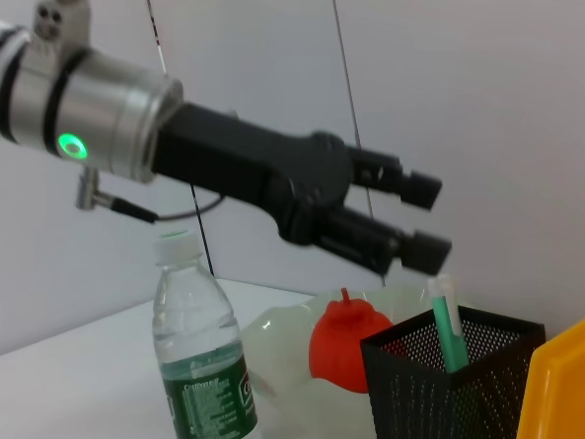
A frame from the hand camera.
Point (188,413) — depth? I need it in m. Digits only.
0.410
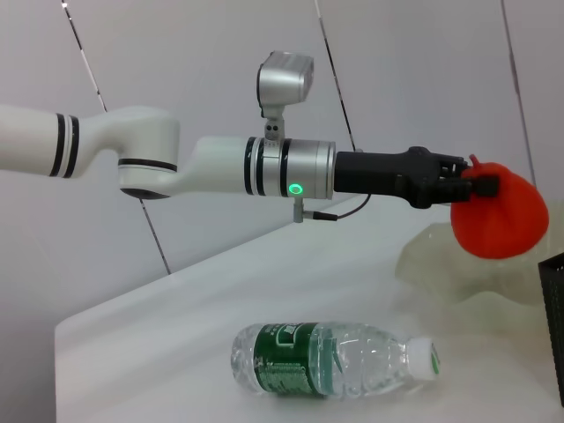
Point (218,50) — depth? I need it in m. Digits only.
0.893
